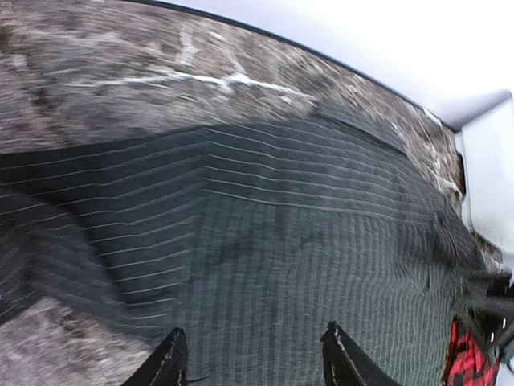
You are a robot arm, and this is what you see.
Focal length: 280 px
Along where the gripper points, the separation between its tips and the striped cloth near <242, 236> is 14.1 cm.
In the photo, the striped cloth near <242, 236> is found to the left of the gripper.
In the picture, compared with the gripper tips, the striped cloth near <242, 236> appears higher.
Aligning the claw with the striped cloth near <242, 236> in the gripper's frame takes 1.0 cm left and 4.4 cm down.
